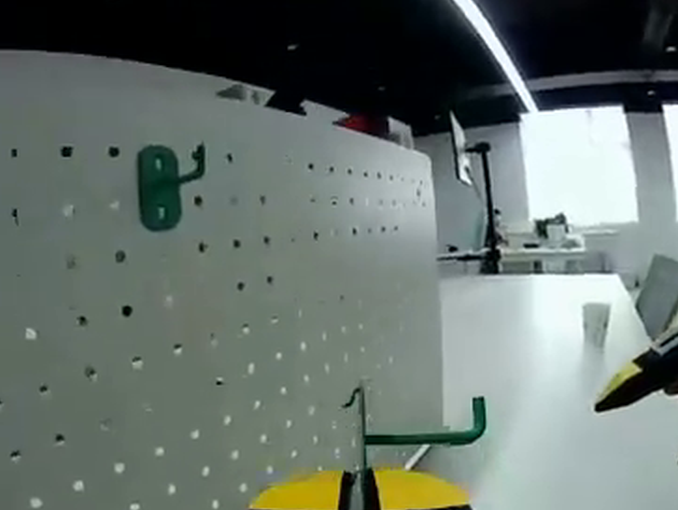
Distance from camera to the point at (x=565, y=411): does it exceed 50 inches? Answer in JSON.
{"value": false}
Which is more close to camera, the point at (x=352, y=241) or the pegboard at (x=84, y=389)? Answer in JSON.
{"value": "pegboard at (x=84, y=389)"}
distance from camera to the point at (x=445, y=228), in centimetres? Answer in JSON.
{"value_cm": 504.0}
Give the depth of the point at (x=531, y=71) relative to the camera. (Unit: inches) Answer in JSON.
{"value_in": 157.5}
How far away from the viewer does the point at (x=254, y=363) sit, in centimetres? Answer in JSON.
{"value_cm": 24.1}
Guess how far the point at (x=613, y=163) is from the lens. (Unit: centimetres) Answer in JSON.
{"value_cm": 439.1}
